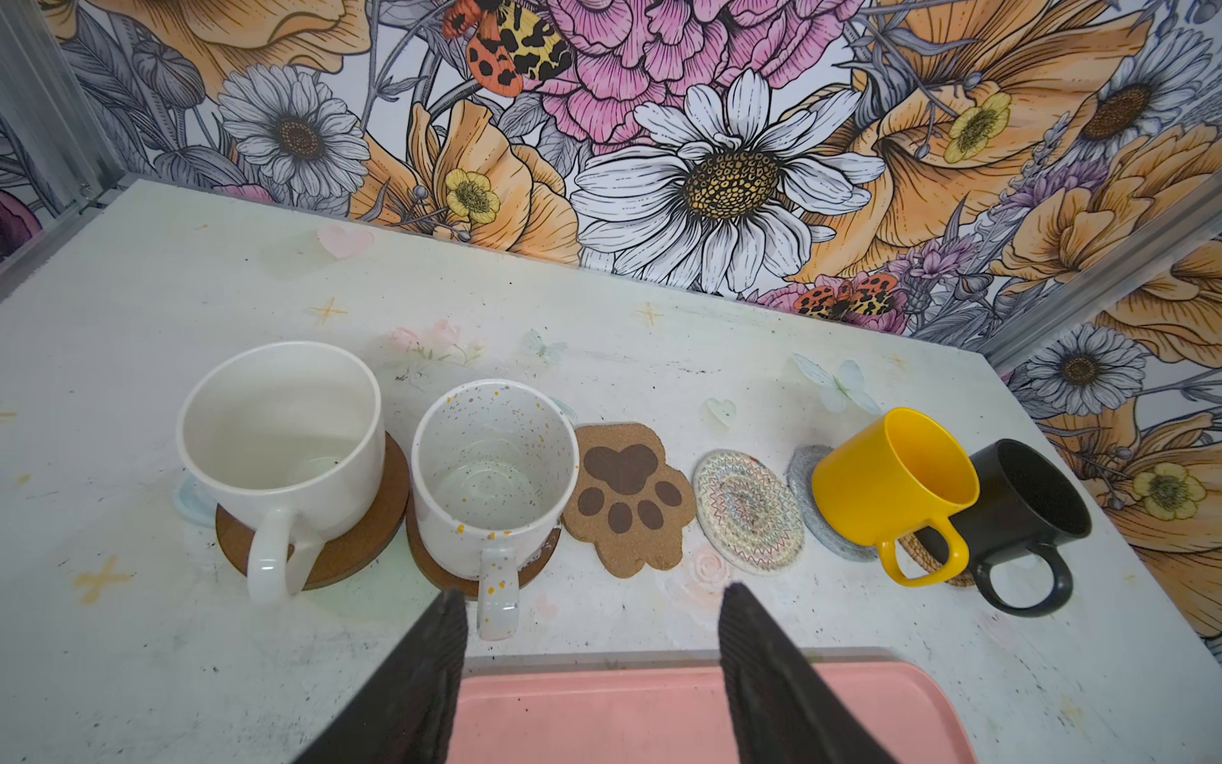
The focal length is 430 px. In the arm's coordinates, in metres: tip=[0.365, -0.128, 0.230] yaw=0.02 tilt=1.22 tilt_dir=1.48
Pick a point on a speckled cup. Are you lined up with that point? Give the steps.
Speckled cup: pixel (492, 476)
Where the gripper would land if lowered straight down: (487, 721)
Error right in the picture ≈ -0.019 m
Error up in the picture ≈ 0.131 m
Picture right, in the arm's axes = (cos(yaw), sin(yaw)) = (cos(0.02), sin(0.02)) = (1.000, 0.020)
Picture up, in the arm's axes = (-sin(yaw), cos(yaw)) = (-0.020, 1.000)
Move = error right * picture right + error up * picture up = -0.019 * (1.000, 0.020) + 0.131 * (-0.020, 1.000) = (-0.022, 0.131) m
Target = tip + move = (0.365, -0.128) + (-0.022, 0.131) = (0.343, 0.003) m
Length of the move = sqrt((-0.022)^2 + 0.131^2) = 0.133 m
Lined up (within 0.02 m)? 0.133 >= 0.02, so no
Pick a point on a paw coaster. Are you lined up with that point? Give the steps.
Paw coaster: pixel (624, 503)
Where the gripper would land if lowered straight down: (487, 721)
Error right in the picture ≈ 0.088 m
Error up in the picture ≈ 0.131 m
Picture right, in the arm's axes = (cos(yaw), sin(yaw)) = (cos(0.02), sin(0.02)) = (1.000, 0.020)
Picture up, in the arm's axes = (-sin(yaw), cos(yaw)) = (-0.020, 1.000)
Move = error right * picture right + error up * picture up = 0.088 * (1.000, 0.020) + 0.131 * (-0.020, 1.000) = (0.085, 0.133) m
Target = tip + move = (0.365, -0.128) + (0.085, 0.133) = (0.450, 0.005) m
Length of the move = sqrt(0.085^2 + 0.133^2) = 0.158 m
Lined up (within 0.02 m)? 0.158 >= 0.02, so no
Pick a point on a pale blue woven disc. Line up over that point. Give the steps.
Pale blue woven disc: pixel (802, 485)
Where the gripper would land if lowered straight down: (487, 721)
Error right in the picture ≈ 0.272 m
Error up in the picture ≈ 0.172 m
Picture right, in the arm's axes = (cos(yaw), sin(yaw)) = (cos(0.02), sin(0.02)) = (1.000, 0.020)
Picture up, in the arm's axes = (-sin(yaw), cos(yaw)) = (-0.020, 1.000)
Move = error right * picture right + error up * picture up = 0.272 * (1.000, 0.020) + 0.172 * (-0.020, 1.000) = (0.269, 0.177) m
Target = tip + move = (0.365, -0.128) + (0.269, 0.177) = (0.634, 0.049) m
Length of the move = sqrt(0.269^2 + 0.177^2) = 0.322 m
Already lined up (within 0.02 m)? 0.322 >= 0.02, so no
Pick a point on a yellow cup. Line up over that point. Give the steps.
Yellow cup: pixel (893, 482)
Where the gripper would land if lowered straight down: (487, 721)
Error right in the picture ≈ 0.276 m
Error up in the picture ≈ 0.131 m
Picture right, in the arm's axes = (cos(yaw), sin(yaw)) = (cos(0.02), sin(0.02)) = (1.000, 0.020)
Picture up, in the arm's axes = (-sin(yaw), cos(yaw)) = (-0.020, 1.000)
Move = error right * picture right + error up * picture up = 0.276 * (1.000, 0.020) + 0.131 * (-0.020, 1.000) = (0.273, 0.137) m
Target = tip + move = (0.365, -0.128) + (0.273, 0.137) = (0.638, 0.009) m
Length of the move = sqrt(0.273^2 + 0.137^2) = 0.305 m
Already lined up (within 0.02 m)? 0.305 >= 0.02, so no
